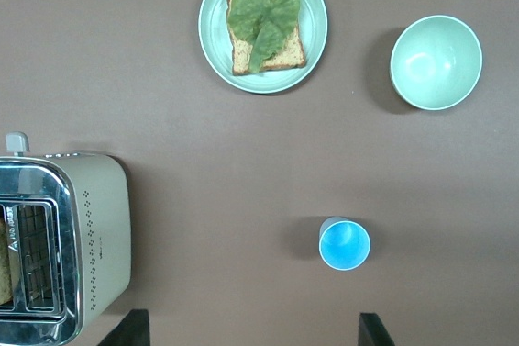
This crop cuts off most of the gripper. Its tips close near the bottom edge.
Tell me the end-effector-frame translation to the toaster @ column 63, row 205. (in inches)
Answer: 9.9 left, then 1.1 up, then 10.7 forward
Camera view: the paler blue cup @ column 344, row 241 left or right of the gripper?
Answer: right
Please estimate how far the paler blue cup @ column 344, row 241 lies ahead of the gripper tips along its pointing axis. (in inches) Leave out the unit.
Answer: 16.9
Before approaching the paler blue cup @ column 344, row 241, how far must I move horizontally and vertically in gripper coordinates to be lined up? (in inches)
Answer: 4.8 right, then 1.9 down
